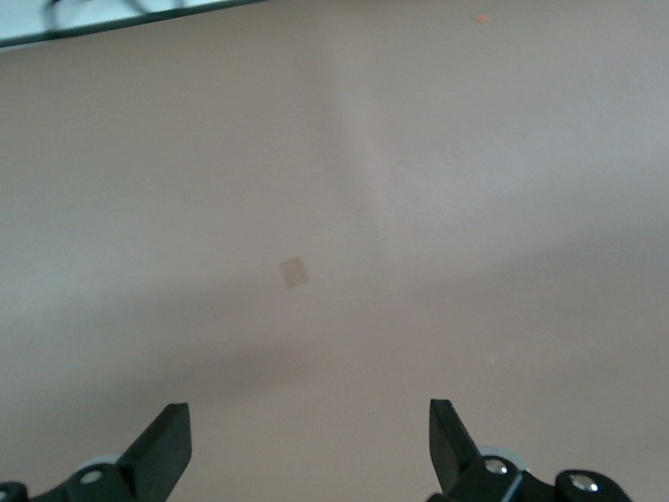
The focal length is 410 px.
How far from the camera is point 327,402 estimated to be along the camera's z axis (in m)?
0.45

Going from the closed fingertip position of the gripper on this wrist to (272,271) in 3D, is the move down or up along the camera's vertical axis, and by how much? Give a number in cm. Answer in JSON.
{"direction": "up", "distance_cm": 4.5}

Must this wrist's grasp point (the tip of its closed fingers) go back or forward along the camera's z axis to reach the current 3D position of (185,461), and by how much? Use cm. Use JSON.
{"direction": "back", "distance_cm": 2.1}

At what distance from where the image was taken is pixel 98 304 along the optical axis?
42.1 cm

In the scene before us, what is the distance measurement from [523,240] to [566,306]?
0.09m

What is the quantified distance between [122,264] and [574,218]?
19.62 inches

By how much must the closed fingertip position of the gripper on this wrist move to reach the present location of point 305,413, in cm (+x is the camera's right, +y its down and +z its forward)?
(-2.5, 11.2, 28.1)

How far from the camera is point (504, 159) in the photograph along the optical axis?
17.65 inches

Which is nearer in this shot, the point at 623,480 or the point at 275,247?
the point at 275,247

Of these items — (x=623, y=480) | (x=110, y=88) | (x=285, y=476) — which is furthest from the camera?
(x=623, y=480)

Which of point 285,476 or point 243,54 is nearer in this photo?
point 243,54

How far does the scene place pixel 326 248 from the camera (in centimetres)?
43.7

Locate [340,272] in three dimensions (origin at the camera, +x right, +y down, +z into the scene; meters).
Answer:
(0.003, 0.018, 0.440)

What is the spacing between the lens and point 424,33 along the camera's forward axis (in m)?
0.43

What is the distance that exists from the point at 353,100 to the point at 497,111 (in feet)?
0.52

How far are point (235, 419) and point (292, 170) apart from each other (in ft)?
0.91

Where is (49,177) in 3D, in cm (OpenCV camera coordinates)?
(-29.4, -8.0, 41.0)

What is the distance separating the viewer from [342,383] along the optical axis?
447mm

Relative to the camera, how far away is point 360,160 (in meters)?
0.43

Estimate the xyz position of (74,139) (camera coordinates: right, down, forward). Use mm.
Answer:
(-269, -118, 410)

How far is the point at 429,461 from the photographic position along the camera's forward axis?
460mm

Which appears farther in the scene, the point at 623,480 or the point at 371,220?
the point at 623,480

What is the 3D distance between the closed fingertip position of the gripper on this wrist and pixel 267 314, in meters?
0.28

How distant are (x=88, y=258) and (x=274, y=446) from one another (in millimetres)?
281

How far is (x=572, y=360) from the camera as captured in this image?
46.8cm

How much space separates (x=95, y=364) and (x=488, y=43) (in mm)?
546

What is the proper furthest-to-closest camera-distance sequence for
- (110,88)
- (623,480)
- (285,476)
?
1. (623,480)
2. (285,476)
3. (110,88)
